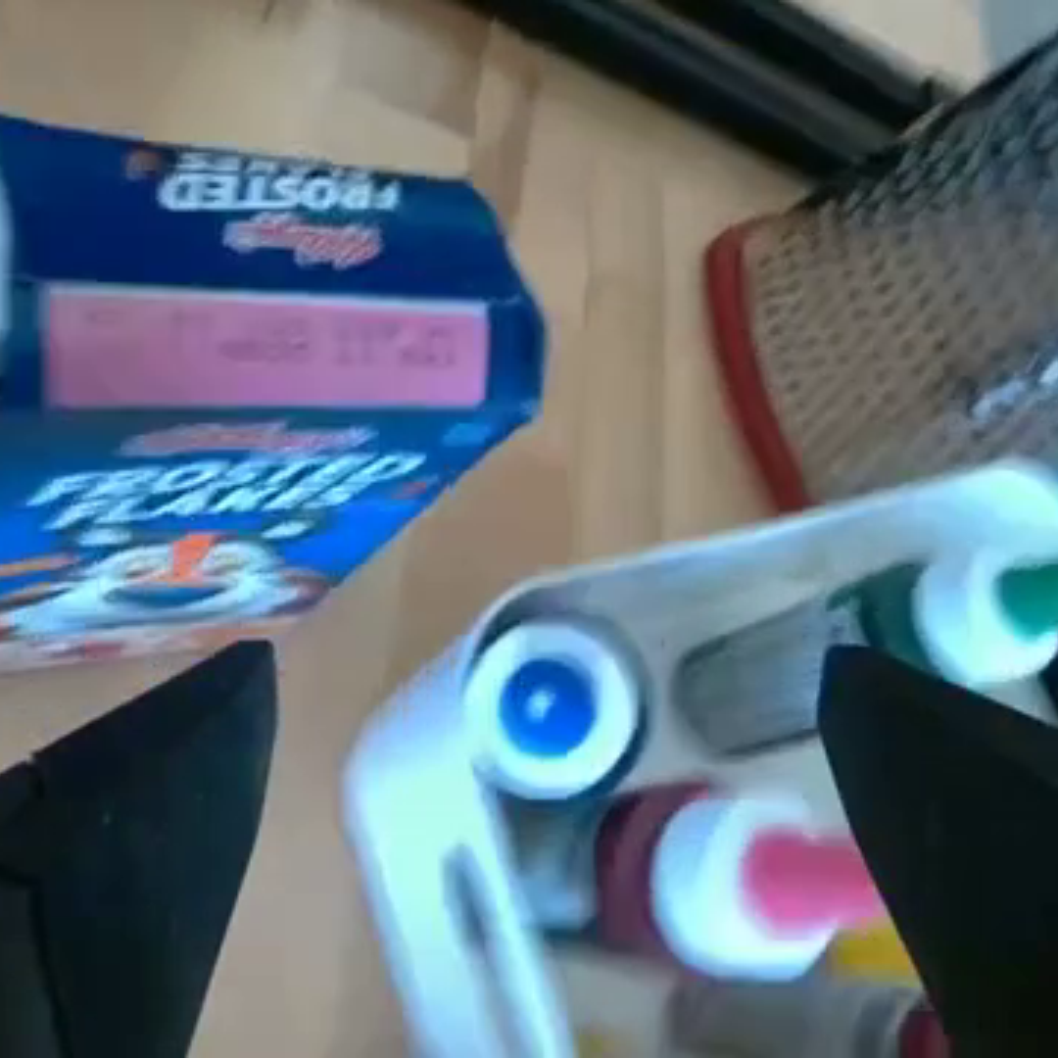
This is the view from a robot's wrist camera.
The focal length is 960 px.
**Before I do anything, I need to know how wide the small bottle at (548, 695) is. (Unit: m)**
0.029 metres

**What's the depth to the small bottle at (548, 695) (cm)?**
The camera is 15.9 centimetres from the small bottle at (548, 695).

